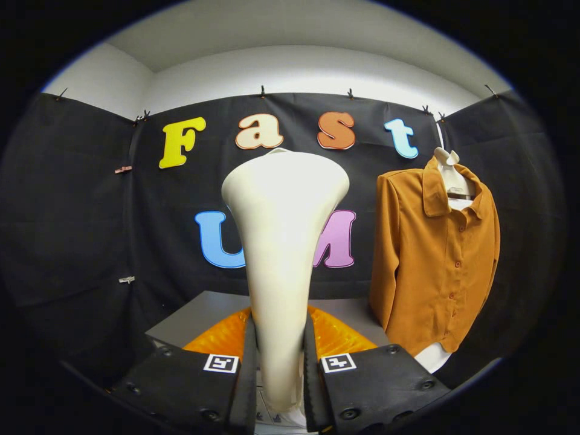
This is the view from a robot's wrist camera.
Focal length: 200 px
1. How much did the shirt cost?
I can't tell the shirt's price from the photo.
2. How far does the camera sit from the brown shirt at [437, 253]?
Approximately 13.8 inches
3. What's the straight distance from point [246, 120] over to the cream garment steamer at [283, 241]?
Approximately 39.8 inches
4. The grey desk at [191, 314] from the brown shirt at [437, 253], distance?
Approximately 24.9 inches
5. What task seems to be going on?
Probably steaming a shirt
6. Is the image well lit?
Yes, the scene is bright and clear, though the edges of the fisheye view are dark.
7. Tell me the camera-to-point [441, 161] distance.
Approximately 14.7 inches
